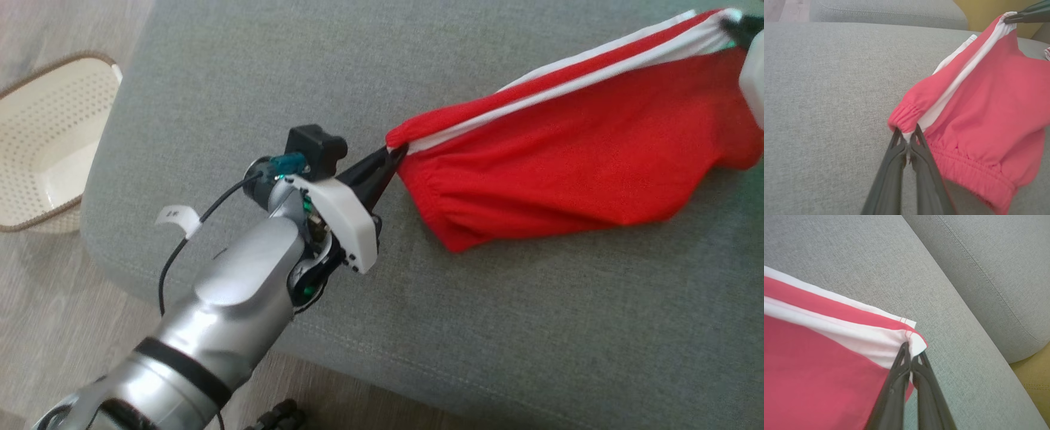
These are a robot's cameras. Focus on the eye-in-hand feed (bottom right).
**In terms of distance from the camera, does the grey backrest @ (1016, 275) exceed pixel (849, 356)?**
Yes

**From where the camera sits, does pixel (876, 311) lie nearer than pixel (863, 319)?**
No

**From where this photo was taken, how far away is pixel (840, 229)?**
Approx. 7.4 in

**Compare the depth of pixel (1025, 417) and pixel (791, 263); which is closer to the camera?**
Pixel (791, 263)

